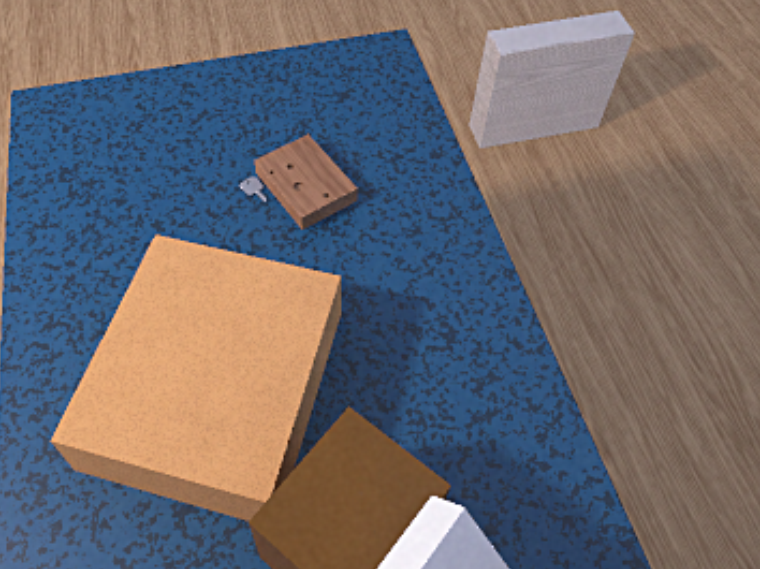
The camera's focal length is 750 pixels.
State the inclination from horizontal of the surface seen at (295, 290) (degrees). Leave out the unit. 0
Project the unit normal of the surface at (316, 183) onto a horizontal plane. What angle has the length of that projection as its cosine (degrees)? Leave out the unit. 89
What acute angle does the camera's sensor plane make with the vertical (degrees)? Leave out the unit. 57
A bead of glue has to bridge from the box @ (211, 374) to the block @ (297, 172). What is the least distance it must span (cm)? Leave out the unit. 9.9
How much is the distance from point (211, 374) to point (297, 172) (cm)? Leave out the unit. 30.5
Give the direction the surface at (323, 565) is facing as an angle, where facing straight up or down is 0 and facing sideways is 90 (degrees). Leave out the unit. 0
